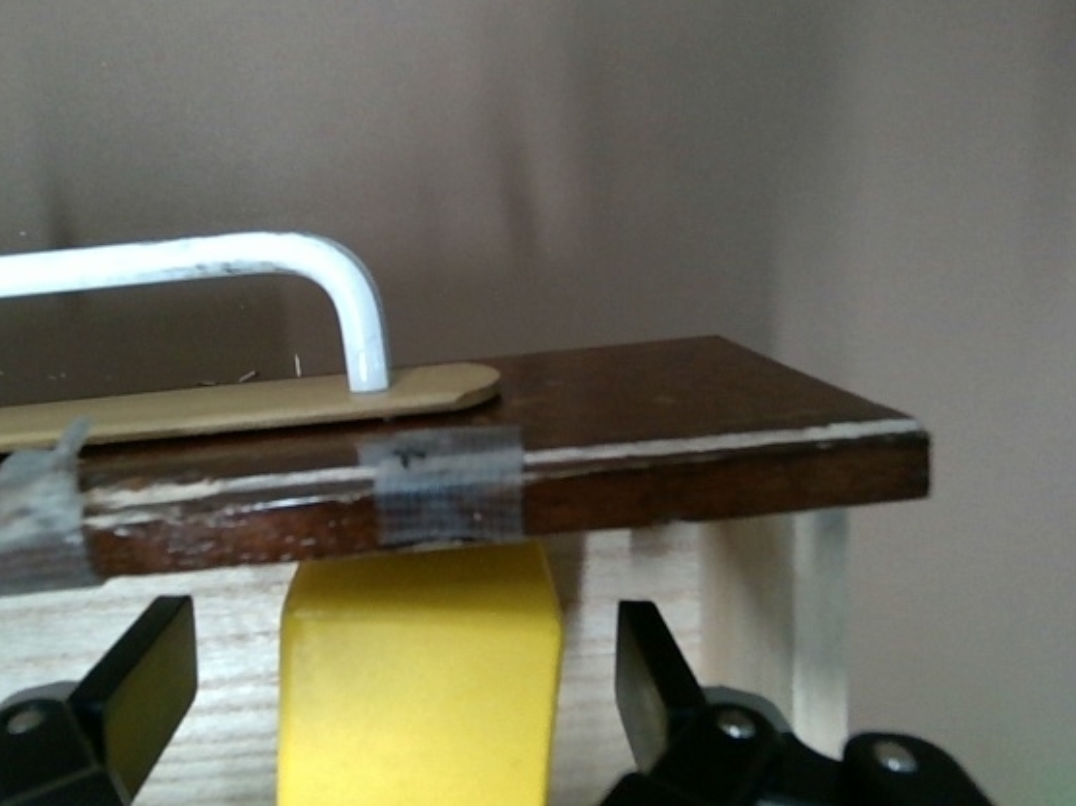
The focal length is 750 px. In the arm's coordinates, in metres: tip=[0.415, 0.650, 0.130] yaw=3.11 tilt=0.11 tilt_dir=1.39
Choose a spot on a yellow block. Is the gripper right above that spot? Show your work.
Yellow block: pixel (422, 656)
Spot straight below the gripper: (413, 621)
Error right in the picture ≈ 0.004 m
Error up in the picture ≈ 0.010 m (measured parallel to the ground, though from here the point appears below the landing spot)
Picture right, in the arm's axes = (cos(yaw), sin(yaw)) = (cos(3.11), sin(3.11)) = (-1.000, 0.032)
Picture up, in the arm's axes = (-sin(yaw), cos(yaw)) = (-0.032, -1.000)
Move = error right × picture right + error up × picture up = 0.004 × (-1.000, 0.032) + 0.010 × (-0.032, -1.000) = (-0.004, -0.010) m
Goal = tip + move = (0.415, 0.650) + (-0.004, -0.010) = (0.411, 0.640) m
Length of the move = √((-0.004)² + (-0.010)²) = 0.011 m
Lined up (within 0.02 m)? 0.011 < 0.02, so yes
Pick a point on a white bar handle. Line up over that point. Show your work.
White bar handle: pixel (323, 259)
Spot straight below the gripper: (413, 621)
Error right in the picture ≈ -0.014 m
Error up in the picture ≈ 0.081 m
Picture right, in the arm's axes = (cos(yaw), sin(yaw)) = (cos(3.11), sin(3.11)) = (-1.000, 0.032)
Picture up, in the arm's axes = (-sin(yaw), cos(yaw)) = (-0.032, -1.000)
Move = error right × picture right + error up × picture up = -0.014 × (-1.000, 0.032) + 0.081 × (-0.032, -1.000) = (0.011, -0.081) m
Goal = tip + move = (0.415, 0.650) + (0.011, -0.081) = (0.426, 0.569) m
Length of the move = √(0.011² + (-0.081)²) = 0.082 m
Lined up before the move (within 0.02 m)? 0.082 ≥ 0.02, so no
